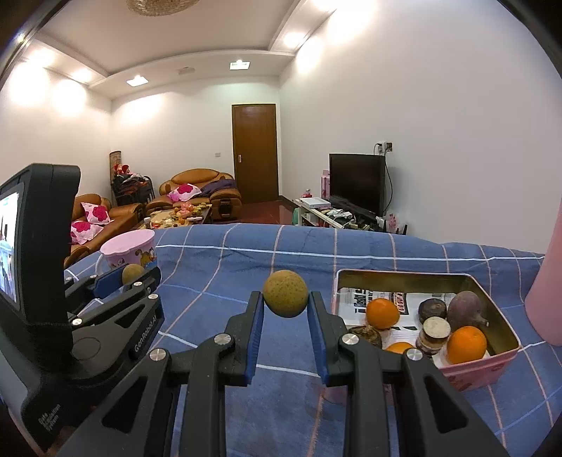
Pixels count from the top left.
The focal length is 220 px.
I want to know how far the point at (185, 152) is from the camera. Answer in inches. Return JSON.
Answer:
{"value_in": 142.1}
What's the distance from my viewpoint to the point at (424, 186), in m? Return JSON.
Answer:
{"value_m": 1.144}
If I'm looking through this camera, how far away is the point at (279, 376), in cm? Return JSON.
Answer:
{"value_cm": 16.9}
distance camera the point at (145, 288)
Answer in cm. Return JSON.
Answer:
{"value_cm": 13.0}
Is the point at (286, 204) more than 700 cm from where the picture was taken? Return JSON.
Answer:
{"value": false}
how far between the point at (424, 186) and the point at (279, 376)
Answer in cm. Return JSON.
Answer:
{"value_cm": 142.0}
